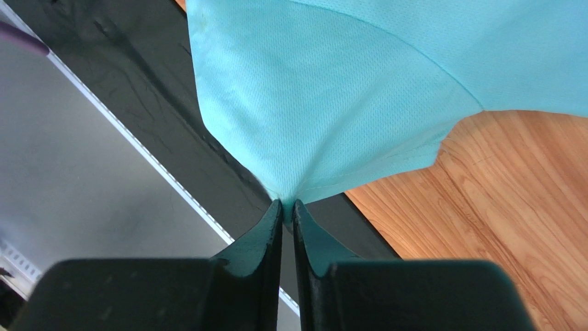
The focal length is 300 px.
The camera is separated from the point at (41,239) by 404 mm.
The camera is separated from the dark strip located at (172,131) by 253 mm.
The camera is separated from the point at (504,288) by 32 mm.
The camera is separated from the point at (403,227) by 229 mm.
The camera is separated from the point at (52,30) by 246 mm.
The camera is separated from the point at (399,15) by 167 mm.
